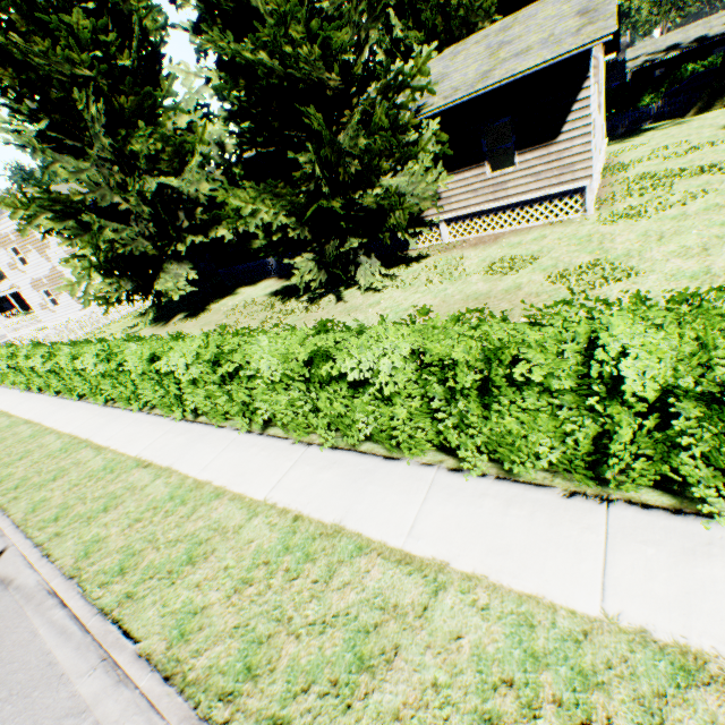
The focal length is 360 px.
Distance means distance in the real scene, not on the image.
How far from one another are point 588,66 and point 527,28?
3.47 metres

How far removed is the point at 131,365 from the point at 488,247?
36.5 ft

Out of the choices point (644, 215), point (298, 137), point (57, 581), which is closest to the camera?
point (57, 581)

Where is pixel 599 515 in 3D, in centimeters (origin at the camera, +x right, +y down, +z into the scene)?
(226, 146, 346)

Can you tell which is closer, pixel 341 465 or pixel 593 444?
pixel 593 444

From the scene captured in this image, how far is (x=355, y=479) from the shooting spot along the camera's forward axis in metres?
4.89

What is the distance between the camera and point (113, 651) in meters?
3.85

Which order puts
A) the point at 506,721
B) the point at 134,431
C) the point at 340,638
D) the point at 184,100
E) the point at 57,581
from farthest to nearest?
the point at 184,100
the point at 134,431
the point at 57,581
the point at 340,638
the point at 506,721

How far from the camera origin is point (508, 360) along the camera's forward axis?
3291 mm

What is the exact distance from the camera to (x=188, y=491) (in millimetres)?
5840

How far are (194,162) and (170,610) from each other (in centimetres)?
1601

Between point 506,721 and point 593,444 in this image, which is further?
point 593,444

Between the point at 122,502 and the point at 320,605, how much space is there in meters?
4.47

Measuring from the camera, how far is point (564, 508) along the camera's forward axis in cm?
363

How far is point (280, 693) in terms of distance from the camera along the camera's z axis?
3.04 meters

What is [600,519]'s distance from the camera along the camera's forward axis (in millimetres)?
3428

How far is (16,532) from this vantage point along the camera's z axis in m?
6.39

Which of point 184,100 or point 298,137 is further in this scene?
point 184,100

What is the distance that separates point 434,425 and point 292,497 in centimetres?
218

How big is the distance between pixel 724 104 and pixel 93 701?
3473 cm

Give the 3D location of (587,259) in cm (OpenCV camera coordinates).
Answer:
(552, -252, 890)

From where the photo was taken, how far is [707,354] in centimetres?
257

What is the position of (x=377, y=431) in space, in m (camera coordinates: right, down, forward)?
(0.20, 0.91, 4.82)
